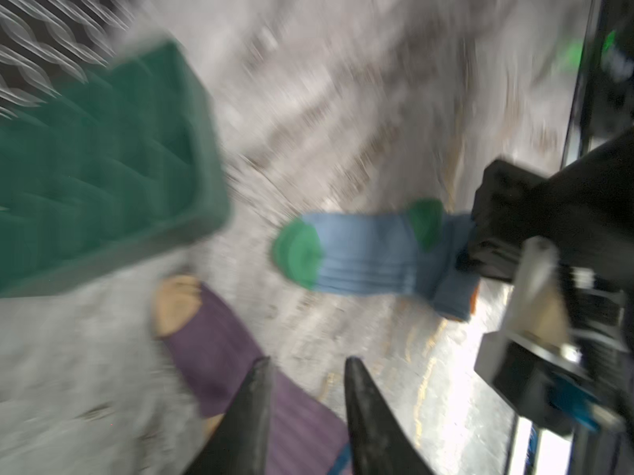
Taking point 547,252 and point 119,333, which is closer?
point 547,252

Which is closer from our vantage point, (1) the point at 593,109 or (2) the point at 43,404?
(1) the point at 593,109

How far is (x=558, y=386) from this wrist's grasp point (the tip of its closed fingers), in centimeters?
13.7

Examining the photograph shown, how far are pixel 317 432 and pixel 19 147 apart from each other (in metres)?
0.508

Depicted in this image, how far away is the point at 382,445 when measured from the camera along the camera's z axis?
6.9 centimetres

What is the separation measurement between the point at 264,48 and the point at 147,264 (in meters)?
0.337

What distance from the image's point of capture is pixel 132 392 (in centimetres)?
31.8

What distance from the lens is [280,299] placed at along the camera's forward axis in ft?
1.019

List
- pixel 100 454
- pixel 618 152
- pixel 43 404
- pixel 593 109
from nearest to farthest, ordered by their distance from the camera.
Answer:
pixel 618 152 → pixel 593 109 → pixel 100 454 → pixel 43 404

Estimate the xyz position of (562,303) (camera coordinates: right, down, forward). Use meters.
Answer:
(0.128, 0.032, 0.145)

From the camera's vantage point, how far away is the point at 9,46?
14.65 inches

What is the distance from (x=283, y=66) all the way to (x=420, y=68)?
188mm

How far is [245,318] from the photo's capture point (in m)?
0.313

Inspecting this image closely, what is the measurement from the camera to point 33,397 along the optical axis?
0.338 metres

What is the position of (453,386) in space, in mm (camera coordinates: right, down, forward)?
(130, 133, 266)

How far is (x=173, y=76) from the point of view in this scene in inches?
13.10

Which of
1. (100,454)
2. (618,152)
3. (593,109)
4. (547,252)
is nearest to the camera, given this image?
(618,152)

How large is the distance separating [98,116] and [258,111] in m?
0.215

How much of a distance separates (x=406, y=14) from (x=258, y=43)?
0.715ft

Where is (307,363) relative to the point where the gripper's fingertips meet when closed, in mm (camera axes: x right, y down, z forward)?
(-8, 80, 196)

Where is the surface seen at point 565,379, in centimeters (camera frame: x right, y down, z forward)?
(12.5, 6.7, 14.2)

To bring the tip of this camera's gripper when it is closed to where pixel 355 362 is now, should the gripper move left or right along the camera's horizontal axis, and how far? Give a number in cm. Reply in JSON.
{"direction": "right", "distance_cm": 1.7}

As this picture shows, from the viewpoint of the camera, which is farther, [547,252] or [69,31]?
[69,31]

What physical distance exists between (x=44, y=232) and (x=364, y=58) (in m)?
0.462

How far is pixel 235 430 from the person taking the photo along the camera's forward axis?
0.068 m

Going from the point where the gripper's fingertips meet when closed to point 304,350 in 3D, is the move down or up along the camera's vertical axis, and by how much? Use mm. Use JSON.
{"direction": "down", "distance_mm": 68}

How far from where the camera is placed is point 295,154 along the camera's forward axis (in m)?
0.346
